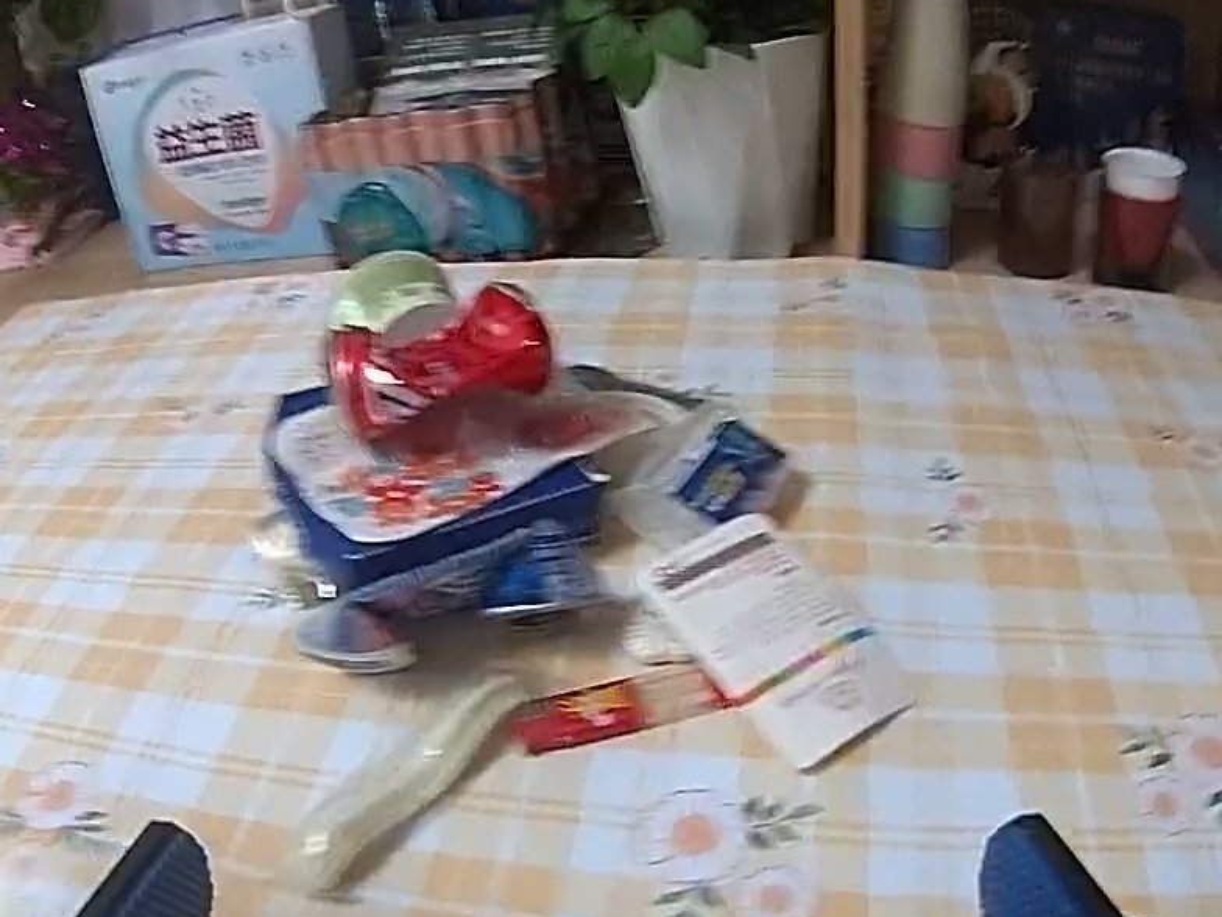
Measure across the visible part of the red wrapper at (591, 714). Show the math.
True size: about 8.2 cm
Endpoints: (512, 734), (715, 684)
Size in pixels = sqrt((715 - 512)^2 + (734 - 684)^2) = 209 px
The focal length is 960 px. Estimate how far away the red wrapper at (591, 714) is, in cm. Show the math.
Distance from the camera = focal length * true size / size in pixels = 960 * 8.2 / 209 = 37.7 cm
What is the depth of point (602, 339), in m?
0.61
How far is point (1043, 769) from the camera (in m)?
0.33
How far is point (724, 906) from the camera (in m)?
0.31
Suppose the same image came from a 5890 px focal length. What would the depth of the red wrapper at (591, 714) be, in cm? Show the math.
Distance from the camera = focal length * true size / size in pixels = 5890 * 8.2 / 209 = 231.1 cm
